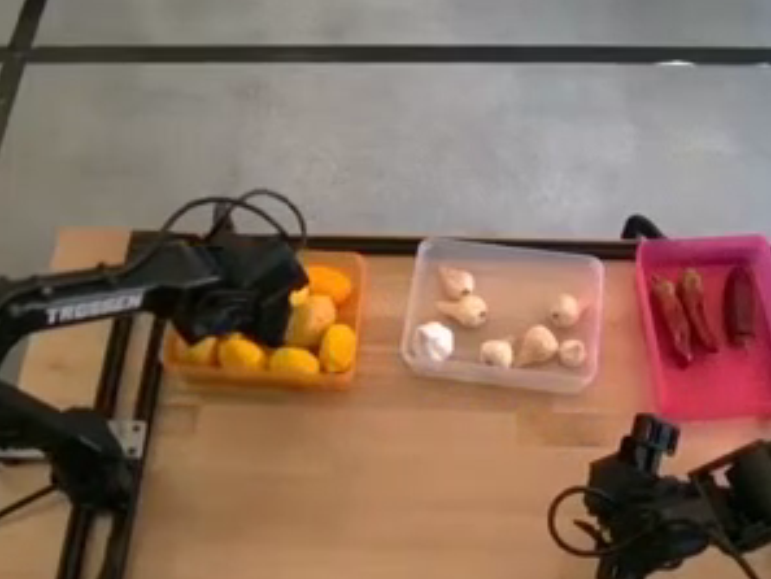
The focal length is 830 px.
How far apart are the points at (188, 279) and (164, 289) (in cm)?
2.6
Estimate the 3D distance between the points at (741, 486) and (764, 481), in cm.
2.1
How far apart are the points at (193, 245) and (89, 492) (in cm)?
32.8
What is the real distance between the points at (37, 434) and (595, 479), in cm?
56.5
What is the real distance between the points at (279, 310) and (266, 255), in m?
0.135
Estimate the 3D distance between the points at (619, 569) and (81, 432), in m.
0.593
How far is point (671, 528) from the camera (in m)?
0.693
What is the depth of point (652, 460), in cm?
85.7
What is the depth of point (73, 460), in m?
0.904
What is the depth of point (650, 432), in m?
0.847
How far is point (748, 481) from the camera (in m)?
0.707
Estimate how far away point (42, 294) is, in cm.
72.0
